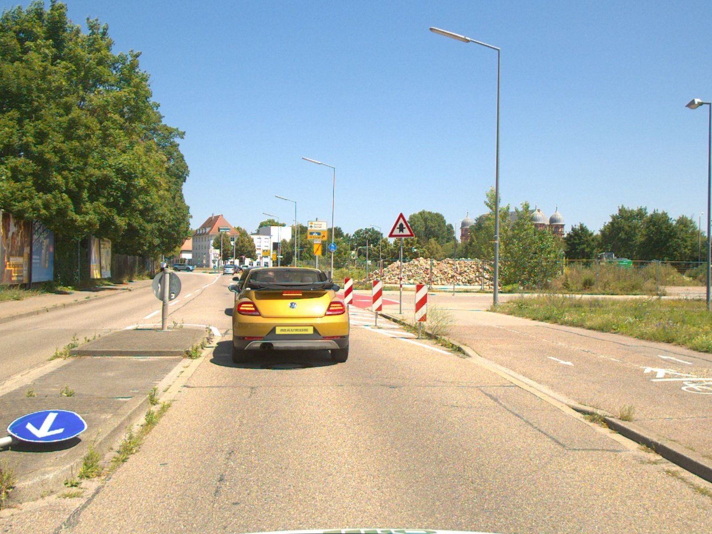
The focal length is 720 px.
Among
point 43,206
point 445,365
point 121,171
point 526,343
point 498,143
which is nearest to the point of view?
point 445,365

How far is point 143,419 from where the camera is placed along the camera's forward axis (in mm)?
7025

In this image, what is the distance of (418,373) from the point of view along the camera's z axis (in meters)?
10.1

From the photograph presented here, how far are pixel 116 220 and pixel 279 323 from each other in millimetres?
25974

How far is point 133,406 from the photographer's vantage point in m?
7.08

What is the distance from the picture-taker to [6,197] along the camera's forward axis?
21301 millimetres

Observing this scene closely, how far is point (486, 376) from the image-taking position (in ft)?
32.2

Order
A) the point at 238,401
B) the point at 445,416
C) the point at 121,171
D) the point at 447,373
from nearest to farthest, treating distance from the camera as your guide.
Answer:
1. the point at 445,416
2. the point at 238,401
3. the point at 447,373
4. the point at 121,171

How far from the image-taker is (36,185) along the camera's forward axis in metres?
27.9

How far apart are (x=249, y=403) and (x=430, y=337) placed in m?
7.77

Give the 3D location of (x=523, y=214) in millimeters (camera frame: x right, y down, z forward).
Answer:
(10834, -3248, 46875)

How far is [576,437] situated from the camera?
6.51 m

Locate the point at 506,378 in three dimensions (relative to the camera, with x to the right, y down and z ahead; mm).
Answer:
(2028, 1432, 9752)

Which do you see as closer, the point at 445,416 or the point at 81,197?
the point at 445,416

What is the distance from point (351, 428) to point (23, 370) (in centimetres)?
587

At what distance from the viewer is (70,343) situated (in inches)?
534

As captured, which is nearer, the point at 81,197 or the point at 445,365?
the point at 445,365

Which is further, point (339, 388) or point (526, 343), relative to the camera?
point (526, 343)

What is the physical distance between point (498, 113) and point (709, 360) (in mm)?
14179

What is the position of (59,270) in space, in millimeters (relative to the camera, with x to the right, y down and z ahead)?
(-13821, 158, 33259)

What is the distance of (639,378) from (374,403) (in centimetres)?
376

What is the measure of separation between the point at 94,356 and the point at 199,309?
1157 cm

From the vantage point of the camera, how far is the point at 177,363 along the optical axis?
432 inches
